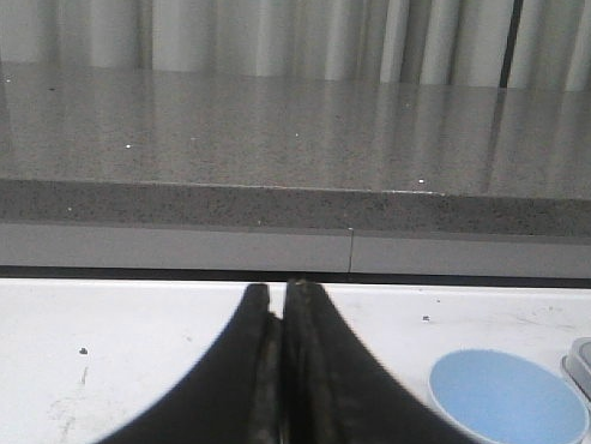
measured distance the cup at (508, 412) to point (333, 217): 9.5 inches
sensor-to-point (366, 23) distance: 43.5 inches
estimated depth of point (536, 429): 12.9 inches
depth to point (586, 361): 16.2 inches
